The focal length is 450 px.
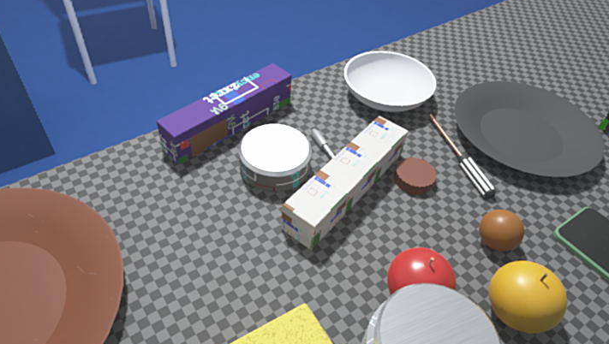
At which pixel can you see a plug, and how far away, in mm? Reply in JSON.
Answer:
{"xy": [322, 142], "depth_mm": 566}

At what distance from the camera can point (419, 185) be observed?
523 mm

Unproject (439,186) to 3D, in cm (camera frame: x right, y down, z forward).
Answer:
(16.0, 1.8, 54.3)

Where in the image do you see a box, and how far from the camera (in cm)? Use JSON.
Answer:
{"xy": [223, 113], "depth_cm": 54.1}

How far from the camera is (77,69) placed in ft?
6.949

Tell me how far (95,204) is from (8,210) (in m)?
0.084

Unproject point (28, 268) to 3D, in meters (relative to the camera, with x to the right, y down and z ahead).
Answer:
(-0.266, 0.093, 0.427)

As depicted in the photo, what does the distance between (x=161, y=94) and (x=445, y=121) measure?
1669 mm

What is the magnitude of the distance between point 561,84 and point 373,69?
292mm

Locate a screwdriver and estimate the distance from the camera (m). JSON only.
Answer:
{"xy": [470, 168], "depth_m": 0.549}

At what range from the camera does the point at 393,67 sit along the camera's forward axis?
0.680 metres

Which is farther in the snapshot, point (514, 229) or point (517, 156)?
point (517, 156)

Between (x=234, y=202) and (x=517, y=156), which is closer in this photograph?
(x=234, y=202)

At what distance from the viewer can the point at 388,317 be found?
29.9 cm

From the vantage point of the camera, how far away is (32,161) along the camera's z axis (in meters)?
1.701

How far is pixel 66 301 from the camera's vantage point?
40.7cm

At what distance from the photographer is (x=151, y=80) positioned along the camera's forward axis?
2098 mm

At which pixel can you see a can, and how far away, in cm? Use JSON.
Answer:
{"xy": [274, 157], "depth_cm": 50.8}

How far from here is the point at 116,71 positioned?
83.82 inches

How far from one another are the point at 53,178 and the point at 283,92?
0.302 meters
